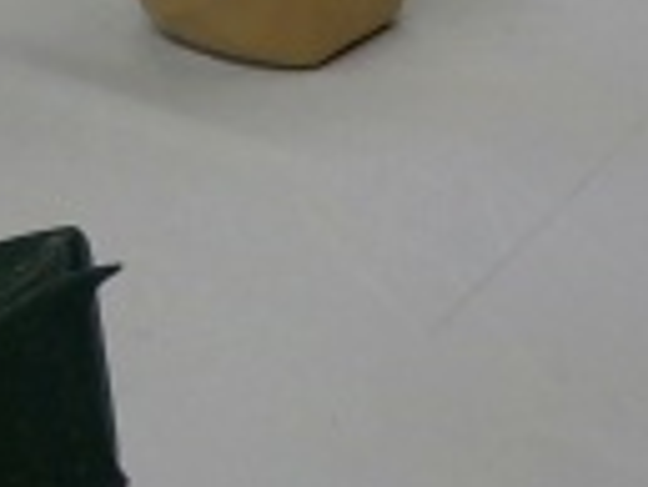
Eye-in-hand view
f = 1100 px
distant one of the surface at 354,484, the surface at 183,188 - the surface at 183,188
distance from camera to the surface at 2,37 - 0.372 metres
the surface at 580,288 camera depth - 0.233 metres
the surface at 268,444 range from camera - 0.207 metres
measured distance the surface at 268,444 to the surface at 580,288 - 0.075 metres
